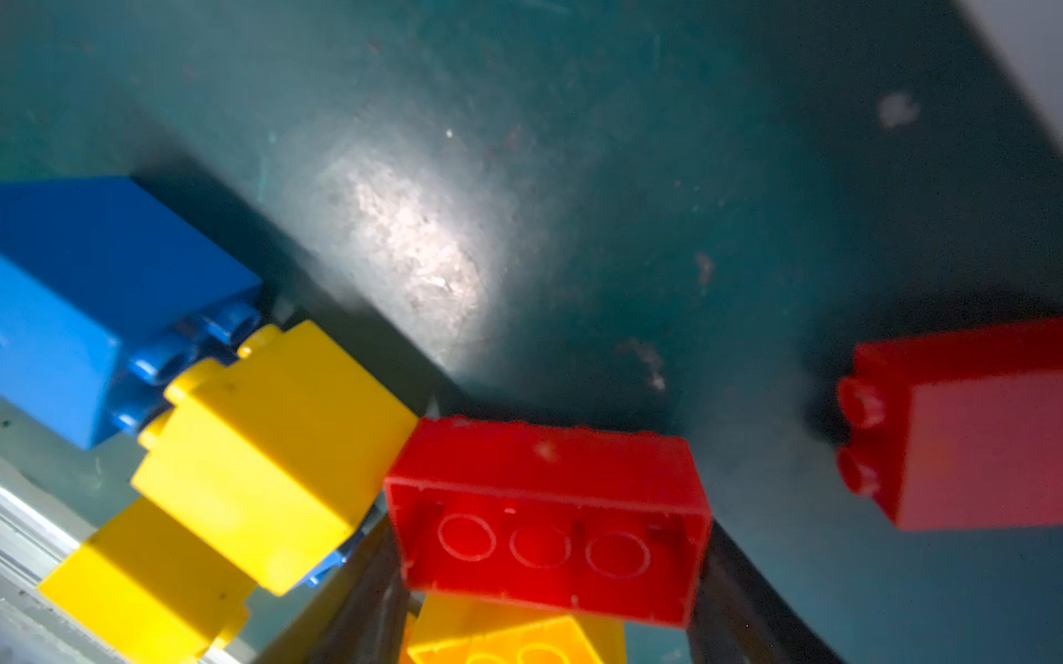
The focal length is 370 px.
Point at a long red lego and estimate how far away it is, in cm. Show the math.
Position in the image: (566, 519)
Opposite edges: (385, 490), (707, 537)
Size in the image = √((707 − 385)² + (537 − 490)²) = 325 px
Physical size ≈ 6.4 cm
Distance = focal length × physical size / size in the image = 370 × 6.4 / 325 = 7.3 cm
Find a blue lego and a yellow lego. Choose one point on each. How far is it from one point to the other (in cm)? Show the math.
Blue lego: at (127, 298), depth ≈ 6.8 cm
Yellow lego: at (274, 446), depth ≈ 7.2 cm
Gap across the image ≈ 3.6 cm
Depth gap = 7.2 − 6.8 = 0.4 cm
Distance = √(gap across the image² + depth gap²) = √(3.6² + 0.4²) = 3.6 cm
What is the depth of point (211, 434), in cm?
7.0
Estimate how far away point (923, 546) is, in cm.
9.4
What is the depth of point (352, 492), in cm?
7.7
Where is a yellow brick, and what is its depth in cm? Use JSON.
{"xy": [463, 630], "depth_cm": 9.4}
